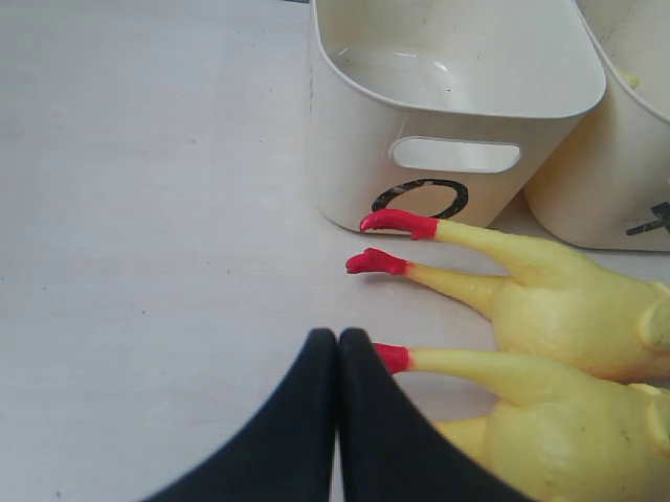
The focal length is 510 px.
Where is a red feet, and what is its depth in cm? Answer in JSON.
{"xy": [422, 227], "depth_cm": 31.5}
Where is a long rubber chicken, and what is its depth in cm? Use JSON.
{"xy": [561, 307], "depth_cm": 29.2}
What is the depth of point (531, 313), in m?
0.30
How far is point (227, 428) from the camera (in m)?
0.30
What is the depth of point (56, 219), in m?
0.36
